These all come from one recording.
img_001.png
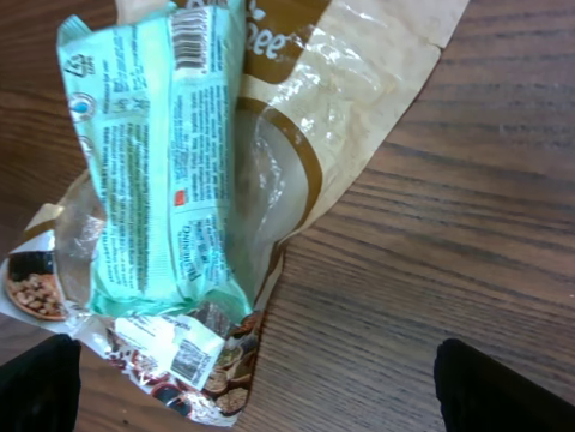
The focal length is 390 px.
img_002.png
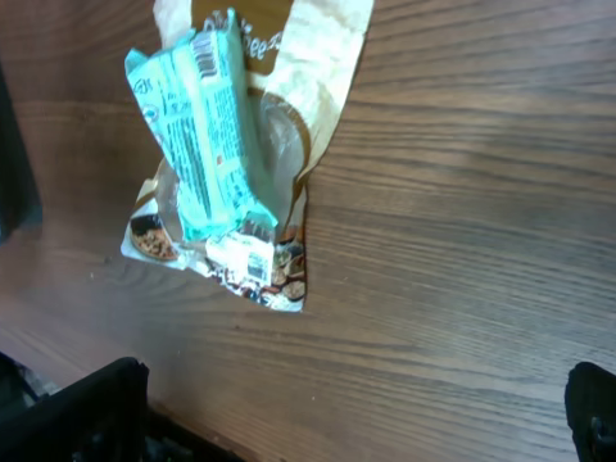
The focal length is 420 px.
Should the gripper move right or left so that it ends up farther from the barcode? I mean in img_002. Right.
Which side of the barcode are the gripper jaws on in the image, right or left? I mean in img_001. Right.
